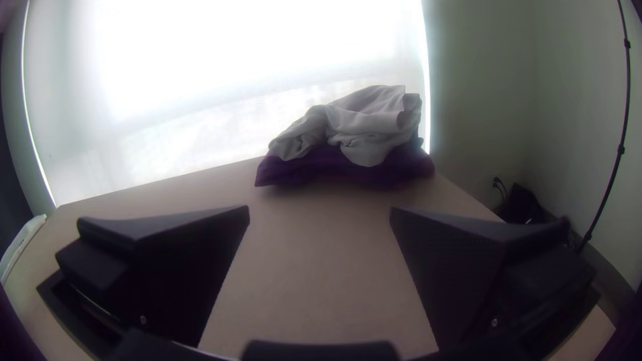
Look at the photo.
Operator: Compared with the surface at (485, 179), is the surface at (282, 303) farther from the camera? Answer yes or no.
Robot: no
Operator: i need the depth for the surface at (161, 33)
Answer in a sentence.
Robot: The camera is separated from the surface at (161, 33) by 563 millimeters.
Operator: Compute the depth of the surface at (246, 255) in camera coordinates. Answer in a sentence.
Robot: The distance between the lens and the surface at (246, 255) is 251 millimeters.
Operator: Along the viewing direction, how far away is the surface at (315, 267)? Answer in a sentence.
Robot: In this image, the depth of the surface at (315, 267) is roughly 225 millimeters.
